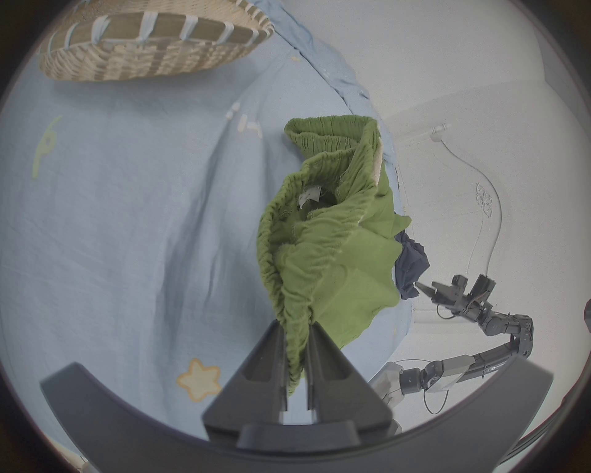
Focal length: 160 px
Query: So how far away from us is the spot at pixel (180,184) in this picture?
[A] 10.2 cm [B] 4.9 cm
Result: [A]
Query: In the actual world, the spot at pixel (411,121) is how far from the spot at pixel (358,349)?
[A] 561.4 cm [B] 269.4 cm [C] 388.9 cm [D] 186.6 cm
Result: [D]
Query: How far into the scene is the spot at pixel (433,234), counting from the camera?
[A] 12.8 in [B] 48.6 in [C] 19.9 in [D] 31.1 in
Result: [D]
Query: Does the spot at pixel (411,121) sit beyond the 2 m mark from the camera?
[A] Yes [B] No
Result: [B]
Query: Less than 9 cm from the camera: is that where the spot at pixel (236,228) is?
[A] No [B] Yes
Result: [A]
